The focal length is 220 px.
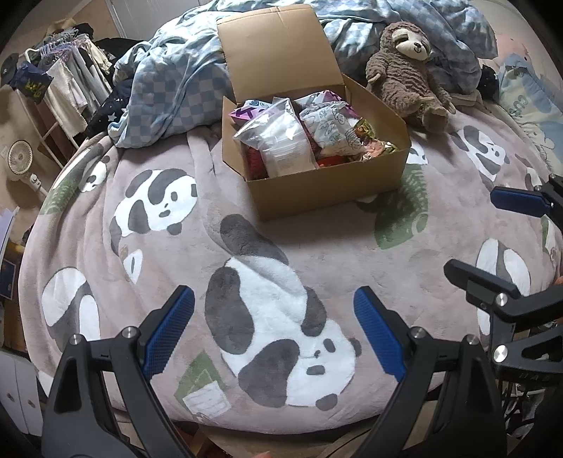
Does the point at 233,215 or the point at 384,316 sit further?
the point at 233,215

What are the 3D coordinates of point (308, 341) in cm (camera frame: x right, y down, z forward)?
(4.0, 14.6, 26.2)

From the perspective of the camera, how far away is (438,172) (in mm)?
327

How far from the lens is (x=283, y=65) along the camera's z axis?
34.0 centimetres

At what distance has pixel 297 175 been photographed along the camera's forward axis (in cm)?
25.2

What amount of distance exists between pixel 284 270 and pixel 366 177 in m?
0.170

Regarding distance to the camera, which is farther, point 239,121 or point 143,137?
point 143,137

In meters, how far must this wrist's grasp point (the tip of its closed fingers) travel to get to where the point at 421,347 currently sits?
0.090

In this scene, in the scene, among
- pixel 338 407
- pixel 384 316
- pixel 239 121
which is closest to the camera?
pixel 384 316

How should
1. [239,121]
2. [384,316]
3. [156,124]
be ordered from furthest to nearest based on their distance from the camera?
1. [156,124]
2. [239,121]
3. [384,316]

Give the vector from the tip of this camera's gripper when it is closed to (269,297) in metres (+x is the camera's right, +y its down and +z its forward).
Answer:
(-0.012, 0.054, 0.155)

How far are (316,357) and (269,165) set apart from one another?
0.266 meters

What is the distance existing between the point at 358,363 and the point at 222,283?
0.730ft

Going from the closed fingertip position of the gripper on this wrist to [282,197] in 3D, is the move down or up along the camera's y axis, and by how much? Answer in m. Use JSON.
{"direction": "up", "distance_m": 0.080}

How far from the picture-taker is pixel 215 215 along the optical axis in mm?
332

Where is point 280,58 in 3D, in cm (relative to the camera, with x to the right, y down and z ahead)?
(0.5, -34.6, 33.4)

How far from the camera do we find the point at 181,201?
0.366m

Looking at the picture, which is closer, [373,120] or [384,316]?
[384,316]

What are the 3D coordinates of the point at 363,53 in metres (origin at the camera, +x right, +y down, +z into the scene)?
(0.197, -0.409, 0.345)

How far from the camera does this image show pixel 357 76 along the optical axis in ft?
1.350

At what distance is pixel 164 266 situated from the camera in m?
0.313

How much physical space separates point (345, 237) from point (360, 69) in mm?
420

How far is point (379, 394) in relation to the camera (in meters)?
0.211

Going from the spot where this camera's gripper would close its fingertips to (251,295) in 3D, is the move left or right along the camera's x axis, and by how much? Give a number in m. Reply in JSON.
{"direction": "left", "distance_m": 0.036}

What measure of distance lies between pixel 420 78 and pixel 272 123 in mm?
366

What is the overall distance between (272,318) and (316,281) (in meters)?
0.078

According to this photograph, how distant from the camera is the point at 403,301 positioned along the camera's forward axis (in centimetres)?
27.3
